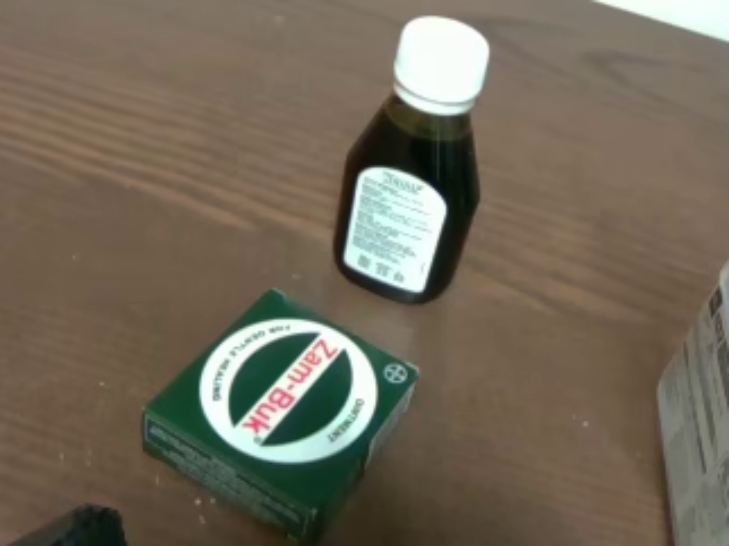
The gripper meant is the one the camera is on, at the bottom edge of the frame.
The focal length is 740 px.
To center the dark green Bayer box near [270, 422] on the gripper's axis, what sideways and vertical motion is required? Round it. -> Go 6 cm to the left and 7 cm down.
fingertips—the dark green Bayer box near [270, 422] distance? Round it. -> 15 cm, roughly.
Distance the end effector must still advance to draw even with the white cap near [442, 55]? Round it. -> About 18 cm along the axis.
